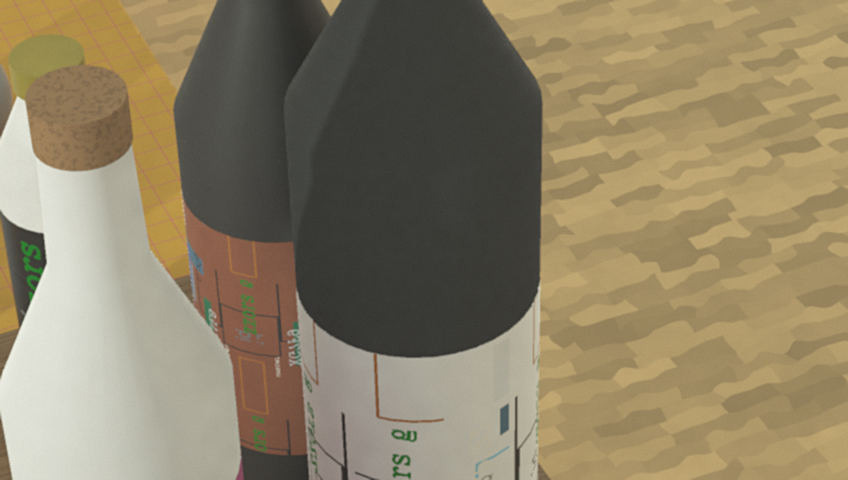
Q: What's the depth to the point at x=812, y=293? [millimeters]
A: Approximately 2007 millimeters.
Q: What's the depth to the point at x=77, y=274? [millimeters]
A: Approximately 723 millimeters.
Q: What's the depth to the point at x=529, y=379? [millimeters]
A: Approximately 864 millimeters.
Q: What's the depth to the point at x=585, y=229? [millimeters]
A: Approximately 2078 millimeters.
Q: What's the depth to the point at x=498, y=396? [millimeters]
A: Approximately 849 millimeters.
